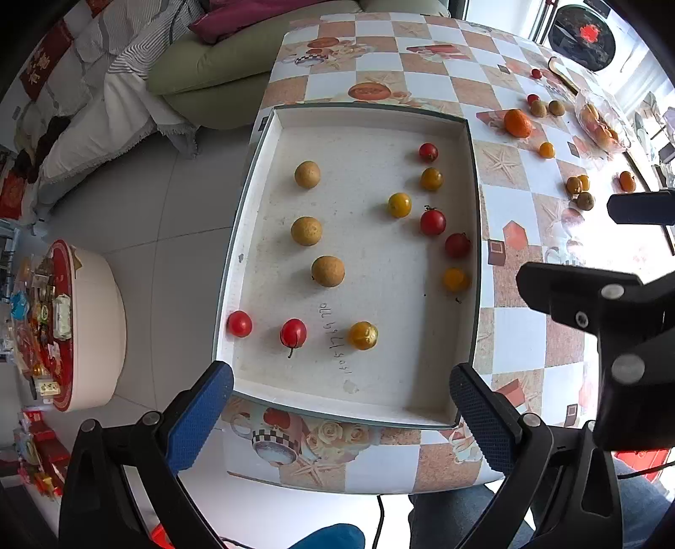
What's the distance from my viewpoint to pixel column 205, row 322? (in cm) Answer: Approximately 84.0 cm
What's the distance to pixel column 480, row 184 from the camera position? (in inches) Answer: Approximately 9.0 in
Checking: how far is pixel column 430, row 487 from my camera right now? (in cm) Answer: Approximately 18.7 cm
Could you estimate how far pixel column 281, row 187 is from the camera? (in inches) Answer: Approximately 9.7 in
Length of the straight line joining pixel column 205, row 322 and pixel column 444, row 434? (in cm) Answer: Approximately 86.6 cm
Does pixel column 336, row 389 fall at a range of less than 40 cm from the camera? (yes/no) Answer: Yes
